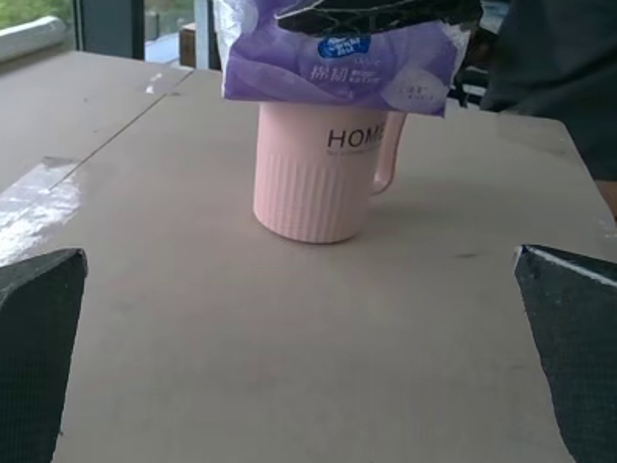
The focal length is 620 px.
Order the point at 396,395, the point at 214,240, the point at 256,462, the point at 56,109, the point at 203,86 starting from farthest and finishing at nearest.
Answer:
the point at 203,86, the point at 56,109, the point at 214,240, the point at 396,395, the point at 256,462

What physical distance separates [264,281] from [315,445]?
113 millimetres

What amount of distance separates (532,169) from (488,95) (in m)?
0.463

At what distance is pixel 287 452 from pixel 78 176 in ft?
0.869

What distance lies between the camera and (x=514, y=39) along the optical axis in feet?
3.012

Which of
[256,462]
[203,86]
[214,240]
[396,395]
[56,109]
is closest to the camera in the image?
[256,462]

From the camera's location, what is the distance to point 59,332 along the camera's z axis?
3.29 inches

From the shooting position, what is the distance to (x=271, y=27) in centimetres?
30.1

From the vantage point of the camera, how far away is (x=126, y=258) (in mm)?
341

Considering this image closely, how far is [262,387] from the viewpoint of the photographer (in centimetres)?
27.0

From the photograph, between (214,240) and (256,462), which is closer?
(256,462)

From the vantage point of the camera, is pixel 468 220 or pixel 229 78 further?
pixel 468 220

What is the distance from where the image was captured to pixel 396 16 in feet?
0.847

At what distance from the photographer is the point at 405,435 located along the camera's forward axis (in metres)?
0.259

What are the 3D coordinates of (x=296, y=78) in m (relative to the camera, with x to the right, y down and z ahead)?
(-0.006, -0.076, 0.306)

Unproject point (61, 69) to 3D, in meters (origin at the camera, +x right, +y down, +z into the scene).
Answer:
(-0.255, -0.168, 0.612)

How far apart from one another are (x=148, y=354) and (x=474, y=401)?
14.8cm

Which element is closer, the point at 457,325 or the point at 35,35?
the point at 457,325

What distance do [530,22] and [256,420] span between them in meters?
0.821

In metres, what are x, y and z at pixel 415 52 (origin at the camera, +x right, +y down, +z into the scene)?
(0.051, -0.087, 0.303)

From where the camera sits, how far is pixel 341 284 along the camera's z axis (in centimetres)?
34.8

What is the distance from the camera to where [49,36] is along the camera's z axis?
2.153 ft

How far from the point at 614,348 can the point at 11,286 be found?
75 millimetres
